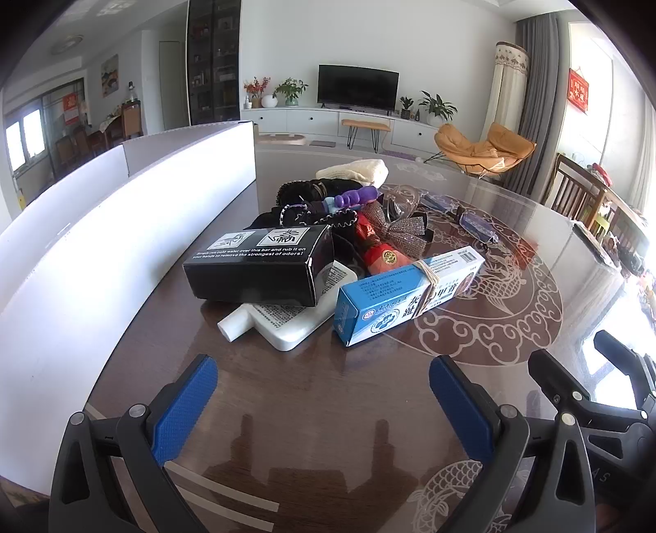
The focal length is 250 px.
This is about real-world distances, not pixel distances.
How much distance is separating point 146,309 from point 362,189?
25.2 cm

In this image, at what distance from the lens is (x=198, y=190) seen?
261 mm

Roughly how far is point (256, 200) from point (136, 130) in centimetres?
427.5

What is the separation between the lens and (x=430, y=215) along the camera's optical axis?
13.11 inches

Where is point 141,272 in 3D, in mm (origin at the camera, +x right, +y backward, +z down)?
(-172, -195, -12)

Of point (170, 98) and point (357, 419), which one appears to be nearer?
point (357, 419)

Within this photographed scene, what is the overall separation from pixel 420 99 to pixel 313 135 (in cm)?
130.9

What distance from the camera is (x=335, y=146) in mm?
2385

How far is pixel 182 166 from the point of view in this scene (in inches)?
8.70

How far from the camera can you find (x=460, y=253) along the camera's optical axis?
0.650 ft

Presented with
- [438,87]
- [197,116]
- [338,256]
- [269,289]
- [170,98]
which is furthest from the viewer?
[170,98]

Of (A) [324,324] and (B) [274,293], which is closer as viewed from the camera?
(B) [274,293]

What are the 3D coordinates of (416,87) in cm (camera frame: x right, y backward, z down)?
(103.1, -198.9, -215.2)

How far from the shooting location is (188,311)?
19.1 cm

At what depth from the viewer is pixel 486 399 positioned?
0.07 m

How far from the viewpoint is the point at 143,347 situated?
16.3 centimetres

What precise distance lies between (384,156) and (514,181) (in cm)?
249.4

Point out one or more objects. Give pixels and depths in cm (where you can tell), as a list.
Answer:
- blue box [410,295]: 16.7 cm
- white bin [103,254]
